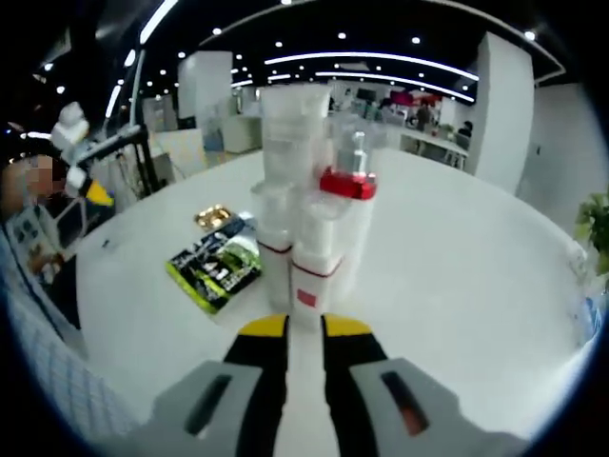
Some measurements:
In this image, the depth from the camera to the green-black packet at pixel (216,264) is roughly 22.5 cm.
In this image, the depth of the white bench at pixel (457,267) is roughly 22.9 cm.
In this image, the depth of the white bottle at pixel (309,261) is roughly 11.8 cm.
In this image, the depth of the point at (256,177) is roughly 47.1 cm.
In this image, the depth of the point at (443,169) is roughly 67.3 cm.
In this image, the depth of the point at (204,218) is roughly 31.6 cm.
